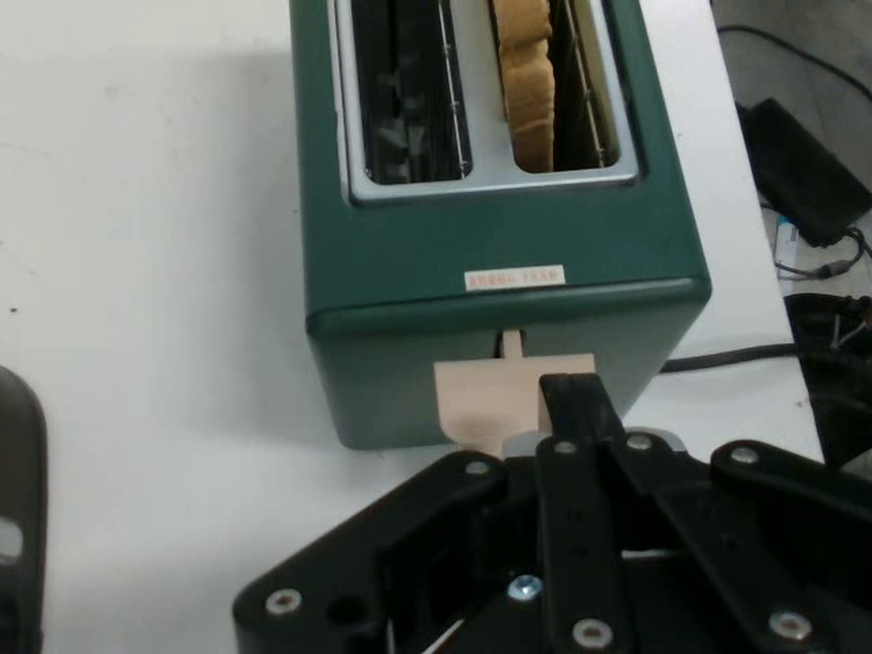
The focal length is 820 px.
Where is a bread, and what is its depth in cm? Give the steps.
Pixel: (525, 123)
Edges: (502, 88), (554, 82)
Span in the image = sqrt((554 - 502)**2 + (88 - 82)**2) = 52 px
Physical span ~ 1.6 cm
Distance from the camera = focal length * physical span / span in the image = 820 * 1.6 / 52 = 25.2 cm
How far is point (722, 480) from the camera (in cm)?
14.3
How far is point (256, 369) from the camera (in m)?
0.405
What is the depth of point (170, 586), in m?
0.365
